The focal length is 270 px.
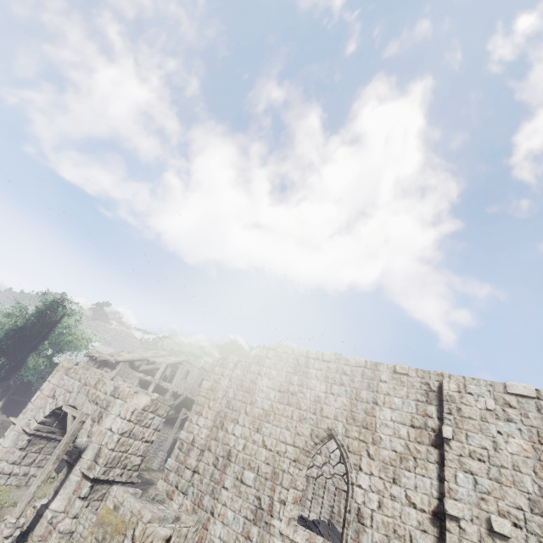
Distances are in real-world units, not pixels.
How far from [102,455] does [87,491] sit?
51.2 inches

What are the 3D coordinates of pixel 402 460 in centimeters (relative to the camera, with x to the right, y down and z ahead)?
(407, 587, 844)

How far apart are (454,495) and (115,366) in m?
26.4

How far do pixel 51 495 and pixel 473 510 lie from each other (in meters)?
16.0

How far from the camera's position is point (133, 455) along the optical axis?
530 inches

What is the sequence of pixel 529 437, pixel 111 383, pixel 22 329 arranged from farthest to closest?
1. pixel 22 329
2. pixel 111 383
3. pixel 529 437

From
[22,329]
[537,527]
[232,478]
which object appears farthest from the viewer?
[22,329]

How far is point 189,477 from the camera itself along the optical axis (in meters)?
10.5

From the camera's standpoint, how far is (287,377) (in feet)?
38.4

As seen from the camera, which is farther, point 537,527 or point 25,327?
point 25,327

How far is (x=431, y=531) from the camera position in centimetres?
728

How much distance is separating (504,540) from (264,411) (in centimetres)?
755

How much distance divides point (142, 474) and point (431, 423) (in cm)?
2037

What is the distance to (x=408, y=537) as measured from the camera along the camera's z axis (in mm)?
7395

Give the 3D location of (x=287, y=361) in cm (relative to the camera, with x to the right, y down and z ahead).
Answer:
(71, 406, 1220)

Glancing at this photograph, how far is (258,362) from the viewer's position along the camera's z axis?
12.7m

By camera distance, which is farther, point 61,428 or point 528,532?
point 61,428

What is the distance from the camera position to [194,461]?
10.7m

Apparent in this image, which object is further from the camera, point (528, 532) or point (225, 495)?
point (225, 495)

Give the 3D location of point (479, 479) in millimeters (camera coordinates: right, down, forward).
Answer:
(5619, 5619, 7324)

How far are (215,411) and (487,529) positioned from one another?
9240 millimetres

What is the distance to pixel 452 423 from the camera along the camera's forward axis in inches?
327

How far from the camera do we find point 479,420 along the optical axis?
8102 millimetres
